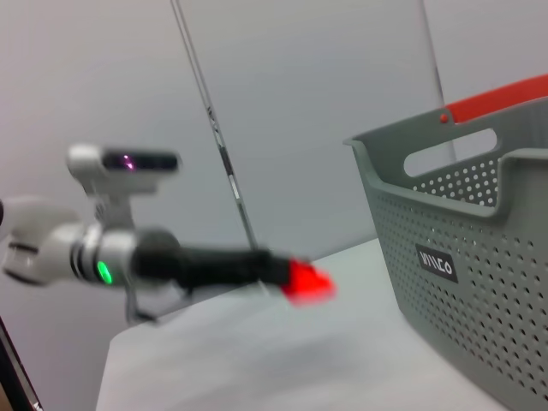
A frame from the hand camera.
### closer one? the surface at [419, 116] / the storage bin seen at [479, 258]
The storage bin seen at [479, 258]

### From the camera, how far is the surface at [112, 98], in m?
Roughly 0.728 m

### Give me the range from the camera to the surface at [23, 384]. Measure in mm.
Roughly 1174 mm

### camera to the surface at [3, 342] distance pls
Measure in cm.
Roughly 116.0 cm

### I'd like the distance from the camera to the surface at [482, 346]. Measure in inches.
Roughly 14.5 in

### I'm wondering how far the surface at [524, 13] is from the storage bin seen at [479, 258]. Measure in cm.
Roughly 62.9 cm

